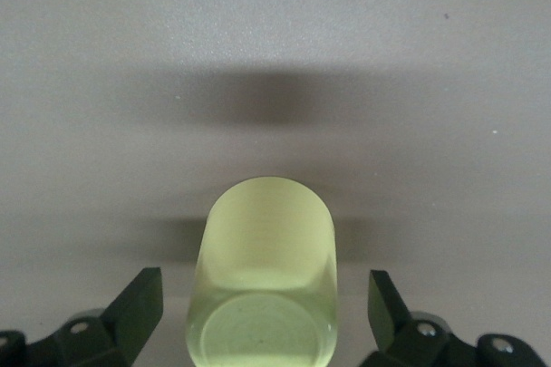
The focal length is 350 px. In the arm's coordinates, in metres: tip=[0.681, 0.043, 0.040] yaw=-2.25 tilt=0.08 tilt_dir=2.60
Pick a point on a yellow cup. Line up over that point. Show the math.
Yellow cup: pixel (263, 281)
Where the gripper would land: (269, 278)
Error right in the image ≈ 0.000 m
Error up in the image ≈ 0.023 m
Image right, in the arm's axes = (cos(yaw), sin(yaw)) = (cos(-2.25), sin(-2.25)) = (-0.628, -0.778)
Image up, in the arm's axes = (-sin(yaw), cos(yaw)) = (0.778, -0.628)
Move = error right · image right + error up · image up = 0.000 · (-0.628, -0.778) + 0.023 · (0.778, -0.628) = (0.018, -0.014) m
Target = tip + move = (0.681, 0.043) + (0.018, -0.014) = (0.699, 0.029) m
Length of the move = √(0.018² + (-0.014)²) = 0.023 m
Already lined up (within 0.02 m)? 0.023 ≥ 0.02, so no
